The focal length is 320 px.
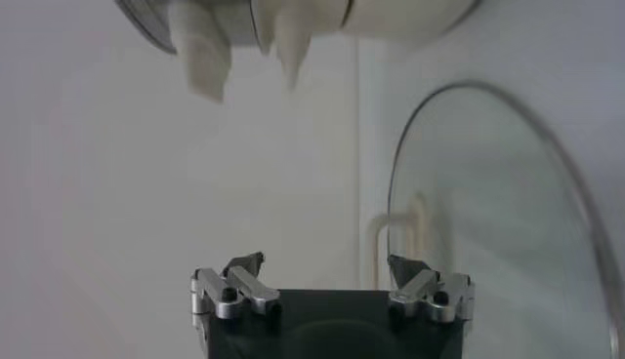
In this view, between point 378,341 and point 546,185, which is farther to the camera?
point 546,185

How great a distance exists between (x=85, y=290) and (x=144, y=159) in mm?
273

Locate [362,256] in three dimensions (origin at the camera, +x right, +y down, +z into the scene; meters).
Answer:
(0.086, 0.121, 0.550)

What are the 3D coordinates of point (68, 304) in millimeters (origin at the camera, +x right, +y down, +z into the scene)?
(-449, 221, 588)

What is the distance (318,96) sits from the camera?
0.53 m

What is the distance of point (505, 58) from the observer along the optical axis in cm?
18.6

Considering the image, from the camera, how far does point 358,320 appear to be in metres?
0.15

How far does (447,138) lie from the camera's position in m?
0.26

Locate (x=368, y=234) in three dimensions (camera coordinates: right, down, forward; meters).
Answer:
(0.088, 0.078, 0.505)

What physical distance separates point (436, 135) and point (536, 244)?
127 mm

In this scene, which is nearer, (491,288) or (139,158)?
(491,288)

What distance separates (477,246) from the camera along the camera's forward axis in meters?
0.22

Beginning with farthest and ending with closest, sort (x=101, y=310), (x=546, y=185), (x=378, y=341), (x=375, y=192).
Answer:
(x=101, y=310) > (x=375, y=192) > (x=546, y=185) > (x=378, y=341)

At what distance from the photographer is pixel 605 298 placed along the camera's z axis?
0.14m

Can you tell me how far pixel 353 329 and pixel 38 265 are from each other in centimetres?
66.7

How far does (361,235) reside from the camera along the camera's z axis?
1.800 ft

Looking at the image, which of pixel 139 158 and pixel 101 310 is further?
pixel 101 310

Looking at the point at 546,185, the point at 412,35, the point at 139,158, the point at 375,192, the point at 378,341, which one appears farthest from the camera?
the point at 139,158

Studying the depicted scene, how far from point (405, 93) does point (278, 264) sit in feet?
1.27

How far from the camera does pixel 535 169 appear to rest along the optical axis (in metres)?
0.17

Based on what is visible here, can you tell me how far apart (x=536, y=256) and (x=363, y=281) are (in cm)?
40.5

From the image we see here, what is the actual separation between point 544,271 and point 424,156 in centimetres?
15.0

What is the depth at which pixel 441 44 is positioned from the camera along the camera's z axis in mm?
257
